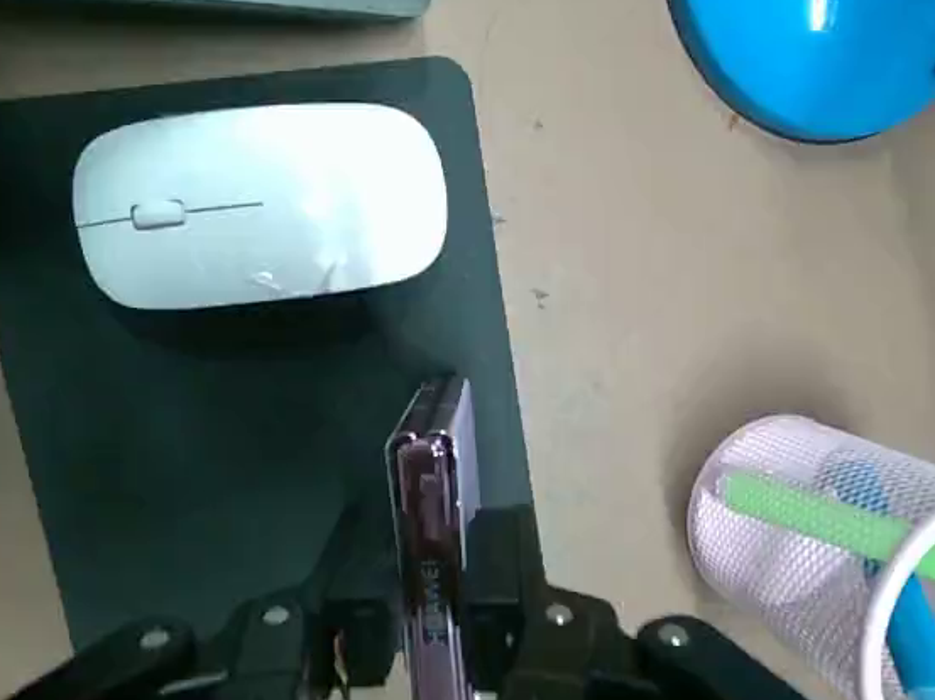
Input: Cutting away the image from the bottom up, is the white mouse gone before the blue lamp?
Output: yes
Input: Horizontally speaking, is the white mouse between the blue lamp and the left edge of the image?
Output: yes
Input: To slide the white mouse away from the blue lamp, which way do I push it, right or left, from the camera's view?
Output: left
